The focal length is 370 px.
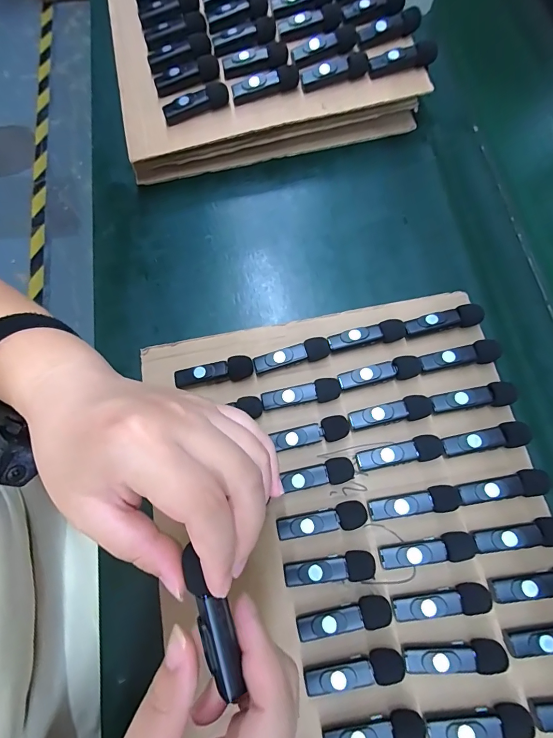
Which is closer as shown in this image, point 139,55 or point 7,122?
point 139,55

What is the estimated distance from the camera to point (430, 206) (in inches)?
14.63

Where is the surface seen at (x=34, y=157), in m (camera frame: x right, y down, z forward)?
(-0.857, -0.746, 1.325)

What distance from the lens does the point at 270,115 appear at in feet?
1.172

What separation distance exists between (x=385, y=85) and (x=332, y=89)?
0.163 feet

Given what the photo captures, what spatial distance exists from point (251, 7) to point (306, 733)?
0.623 m

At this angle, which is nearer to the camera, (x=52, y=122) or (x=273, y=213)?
(x=273, y=213)

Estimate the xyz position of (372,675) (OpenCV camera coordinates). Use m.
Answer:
(0.063, 0.202, 0.247)

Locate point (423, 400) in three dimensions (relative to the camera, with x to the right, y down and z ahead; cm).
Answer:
(11.7, 2.5, 29.9)

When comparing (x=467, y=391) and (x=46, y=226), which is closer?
(x=467, y=391)

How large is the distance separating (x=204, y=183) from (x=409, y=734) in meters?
0.484

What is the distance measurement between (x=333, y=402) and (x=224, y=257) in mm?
178

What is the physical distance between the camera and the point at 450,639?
0.843 ft

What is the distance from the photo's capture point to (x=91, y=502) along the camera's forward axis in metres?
0.164

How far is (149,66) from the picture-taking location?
1.257 feet

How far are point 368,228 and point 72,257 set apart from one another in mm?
1195

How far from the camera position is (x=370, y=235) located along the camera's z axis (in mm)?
366

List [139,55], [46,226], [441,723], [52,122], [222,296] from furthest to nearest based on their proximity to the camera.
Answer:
[52,122] → [46,226] → [139,55] → [222,296] → [441,723]

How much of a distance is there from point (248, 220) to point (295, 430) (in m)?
0.220

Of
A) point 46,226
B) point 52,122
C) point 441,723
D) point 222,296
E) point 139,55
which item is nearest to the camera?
point 441,723

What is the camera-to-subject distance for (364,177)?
0.385m

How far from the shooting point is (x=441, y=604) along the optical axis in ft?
0.834

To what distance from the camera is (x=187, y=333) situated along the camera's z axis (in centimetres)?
34.1
